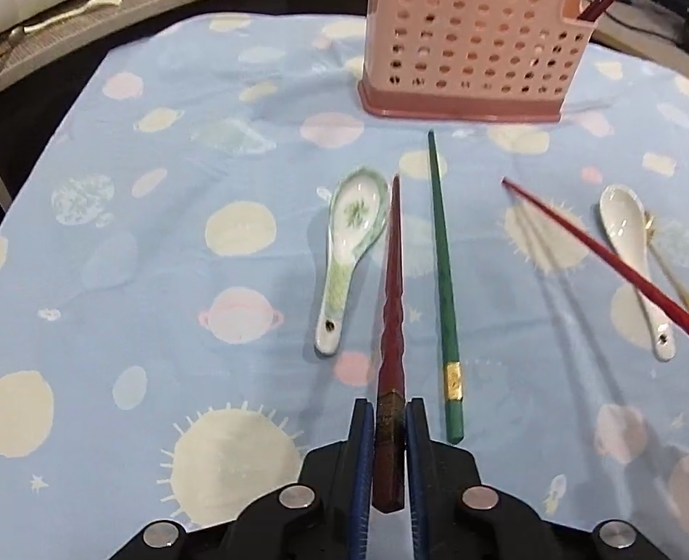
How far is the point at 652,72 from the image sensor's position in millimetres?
443

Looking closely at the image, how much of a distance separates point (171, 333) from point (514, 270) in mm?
201

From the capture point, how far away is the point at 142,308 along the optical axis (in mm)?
235

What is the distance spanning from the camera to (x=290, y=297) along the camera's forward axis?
244mm

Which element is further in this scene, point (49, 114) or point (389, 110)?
point (49, 114)

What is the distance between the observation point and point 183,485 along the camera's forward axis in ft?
0.59

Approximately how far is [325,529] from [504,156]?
317mm

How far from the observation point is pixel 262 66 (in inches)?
15.17

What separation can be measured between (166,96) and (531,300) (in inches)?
13.76

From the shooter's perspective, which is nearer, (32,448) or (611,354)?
(32,448)

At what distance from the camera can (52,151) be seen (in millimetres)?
316

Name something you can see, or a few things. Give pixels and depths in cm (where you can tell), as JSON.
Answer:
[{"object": "basket", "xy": [461, 35], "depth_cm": 28.9}, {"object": "spoon", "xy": [343, 253], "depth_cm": 25.5}, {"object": "loose chopstick", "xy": [441, 288], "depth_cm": 24.7}, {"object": "dark-red chopstick", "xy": [392, 288]}]

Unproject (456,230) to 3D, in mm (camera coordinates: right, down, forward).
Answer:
(71, -32, 276)

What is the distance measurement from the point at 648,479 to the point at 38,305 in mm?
366

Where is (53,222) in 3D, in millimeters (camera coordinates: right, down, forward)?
(-210, -42, 270)

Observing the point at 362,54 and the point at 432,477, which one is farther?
the point at 362,54

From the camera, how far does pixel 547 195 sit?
29.9 centimetres

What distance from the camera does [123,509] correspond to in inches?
6.65
